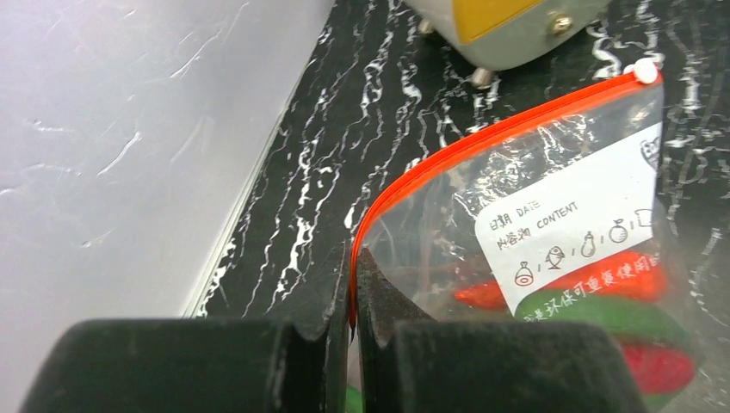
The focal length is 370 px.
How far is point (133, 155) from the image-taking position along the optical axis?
371mm

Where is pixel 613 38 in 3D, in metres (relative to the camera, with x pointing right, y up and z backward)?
(0.292, 0.197, -0.421)

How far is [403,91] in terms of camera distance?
48.1 cm

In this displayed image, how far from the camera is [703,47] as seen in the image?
0.38 meters

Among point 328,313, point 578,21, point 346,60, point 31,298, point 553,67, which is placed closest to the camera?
point 328,313

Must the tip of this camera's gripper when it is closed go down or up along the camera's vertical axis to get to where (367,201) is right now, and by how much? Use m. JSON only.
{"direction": "up", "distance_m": 0.028}

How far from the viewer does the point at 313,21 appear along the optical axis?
1.928 ft

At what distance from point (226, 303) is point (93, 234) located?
151mm

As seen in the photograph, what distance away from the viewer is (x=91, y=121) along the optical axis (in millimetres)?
333

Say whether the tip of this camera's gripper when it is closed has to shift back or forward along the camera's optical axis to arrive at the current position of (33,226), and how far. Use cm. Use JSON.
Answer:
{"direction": "forward", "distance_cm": 15.7}

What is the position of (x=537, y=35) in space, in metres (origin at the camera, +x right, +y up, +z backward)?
(0.187, 0.182, -0.385)

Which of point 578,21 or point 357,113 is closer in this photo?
point 578,21

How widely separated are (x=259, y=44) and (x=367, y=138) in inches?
7.88

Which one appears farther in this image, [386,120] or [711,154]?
[386,120]

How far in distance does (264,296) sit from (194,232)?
0.399ft

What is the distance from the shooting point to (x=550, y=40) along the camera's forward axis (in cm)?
39.9

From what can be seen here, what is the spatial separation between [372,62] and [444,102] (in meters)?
0.13

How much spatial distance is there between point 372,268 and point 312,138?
398 mm

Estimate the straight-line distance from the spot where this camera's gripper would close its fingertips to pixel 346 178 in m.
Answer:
0.30

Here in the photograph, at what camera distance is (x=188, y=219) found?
44.0cm

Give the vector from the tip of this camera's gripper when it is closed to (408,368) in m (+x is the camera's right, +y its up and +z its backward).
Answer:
(0.006, 0.005, 0.116)

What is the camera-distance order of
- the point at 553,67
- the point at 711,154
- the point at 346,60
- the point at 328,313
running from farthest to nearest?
the point at 346,60, the point at 553,67, the point at 711,154, the point at 328,313

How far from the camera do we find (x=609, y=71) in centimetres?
40.4

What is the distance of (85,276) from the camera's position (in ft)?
1.15

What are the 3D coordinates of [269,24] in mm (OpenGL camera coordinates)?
(-124, 257, -512)

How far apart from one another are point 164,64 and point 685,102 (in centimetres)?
53.0

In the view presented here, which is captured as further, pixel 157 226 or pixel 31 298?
pixel 157 226
